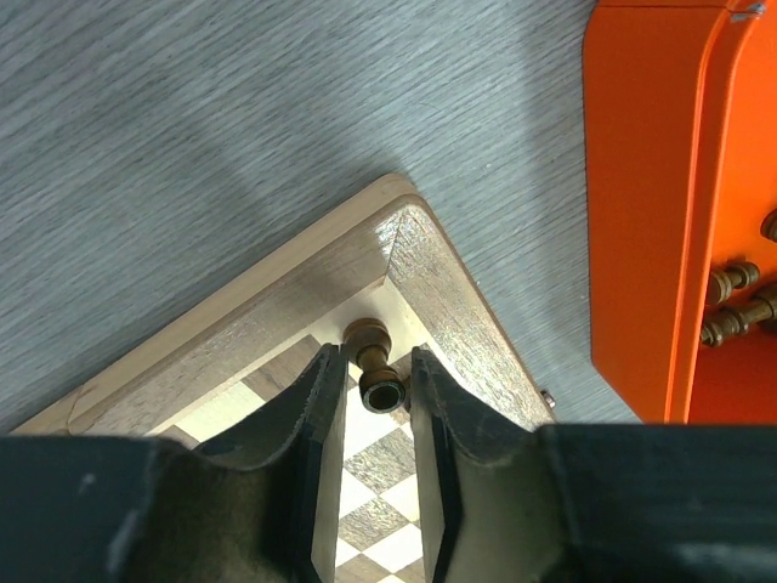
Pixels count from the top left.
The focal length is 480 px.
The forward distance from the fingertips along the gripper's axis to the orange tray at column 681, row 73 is 3.8 cm.
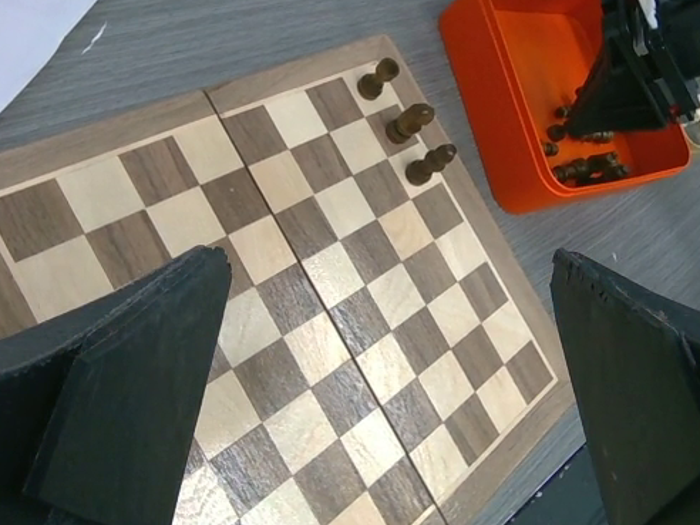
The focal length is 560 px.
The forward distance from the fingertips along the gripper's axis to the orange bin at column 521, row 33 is 35.1 cm.
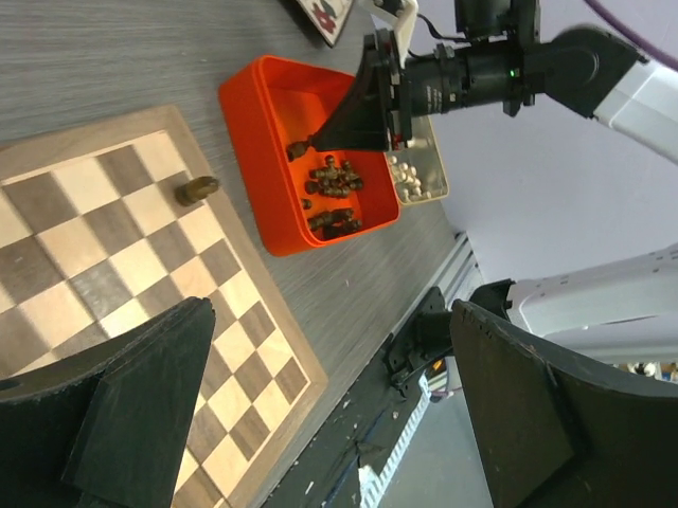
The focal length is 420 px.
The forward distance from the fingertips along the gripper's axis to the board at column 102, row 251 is 9.0 cm.
